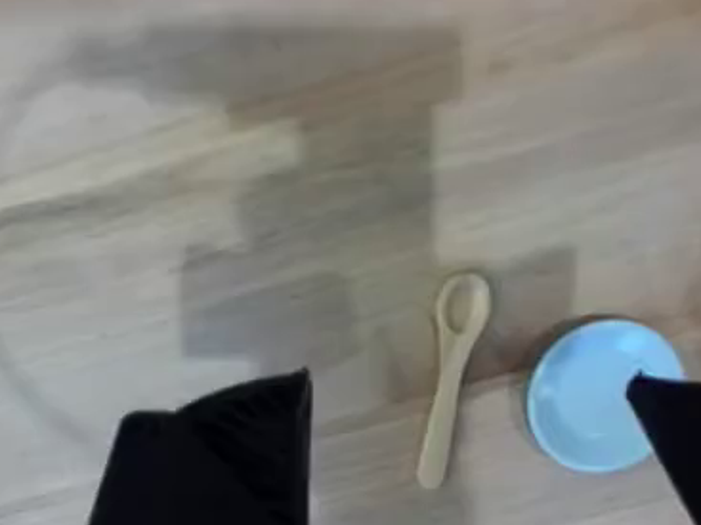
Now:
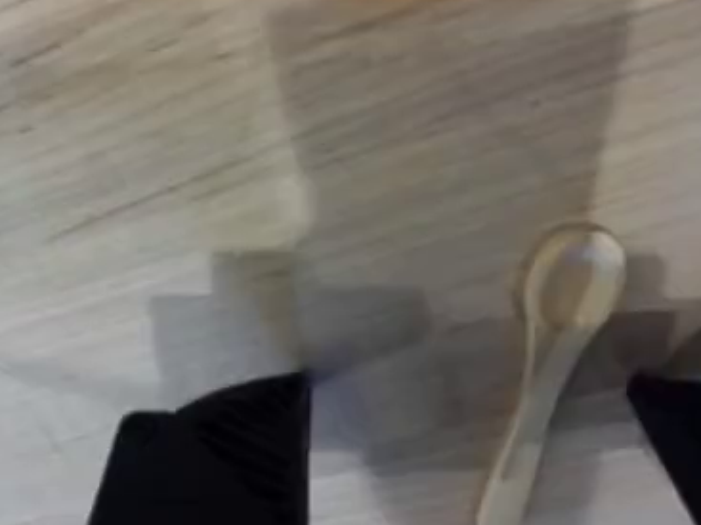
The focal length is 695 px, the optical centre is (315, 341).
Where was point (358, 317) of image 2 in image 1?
[340, 327]
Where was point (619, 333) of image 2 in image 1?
[491, 341]
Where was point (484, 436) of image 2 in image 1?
[417, 410]
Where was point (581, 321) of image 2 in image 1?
[468, 330]
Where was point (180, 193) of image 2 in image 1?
[244, 249]
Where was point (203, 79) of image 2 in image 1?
[262, 188]
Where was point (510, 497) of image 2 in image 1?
[436, 454]
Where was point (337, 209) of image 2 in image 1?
[329, 260]
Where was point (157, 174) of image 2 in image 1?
[233, 238]
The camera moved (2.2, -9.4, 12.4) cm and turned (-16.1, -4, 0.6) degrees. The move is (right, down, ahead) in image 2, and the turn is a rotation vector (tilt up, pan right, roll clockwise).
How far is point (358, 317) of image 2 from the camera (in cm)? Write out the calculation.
Same point in image 1: (340, 327)
Lens distortion: small
Without the rotation = (340, 327) rotated by (16.1, 4, -0.6) degrees = (390, 124)
Disparity in y = 124 - 317 = -193 px
Pixels from centre = 124 - 341 = -217 px
Depth = (focal length * move down - pixels from centre * move ahead) / disparity = (695 * (-9.4) - (-217) * 12.4) / (-193) = (-6533 - (-2690.8)) / (-193) = -3842.2 / (-193) = 19.9 cm
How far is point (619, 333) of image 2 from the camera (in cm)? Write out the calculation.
Same point in image 1: (491, 341)
Lens distortion: small
Without the rotation = (491, 341) rotated by (16.1, 4, -0.6) degrees = (551, 136)
Disparity in y = 136 - 333 = -197 px
Pixels from centre = 136 - 341 = -205 px
Depth = (focal length * move down - pixels from centre * move ahead) / disparity = (695 * (-9.4) - (-205) * 12.4) / (-197) = (-6533 - (-2542)) / (-197) = -3991 / (-197) = 20.3 cm
